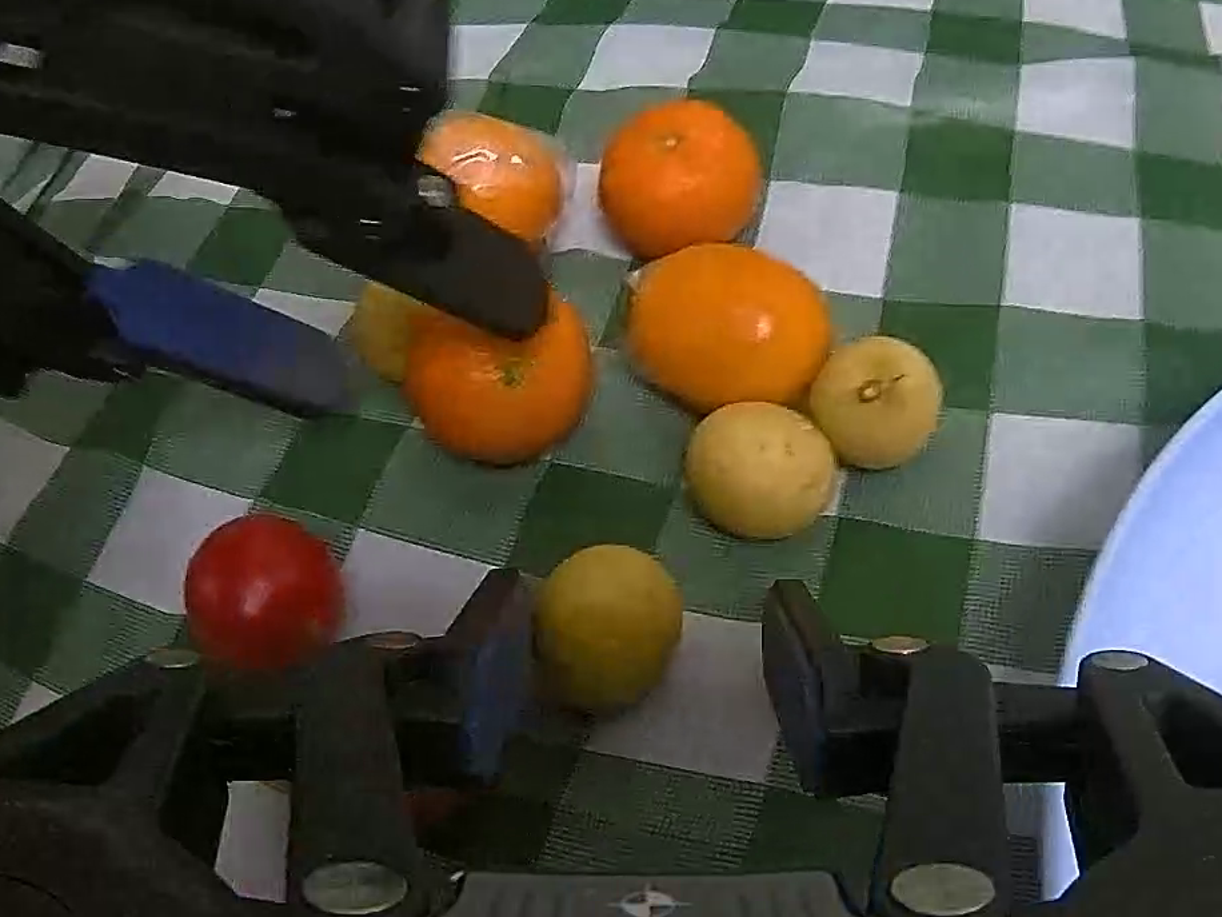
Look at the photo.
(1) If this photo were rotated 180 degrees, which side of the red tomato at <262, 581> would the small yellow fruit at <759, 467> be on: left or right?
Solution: left
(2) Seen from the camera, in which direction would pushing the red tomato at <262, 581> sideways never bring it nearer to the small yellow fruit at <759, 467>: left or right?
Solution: left
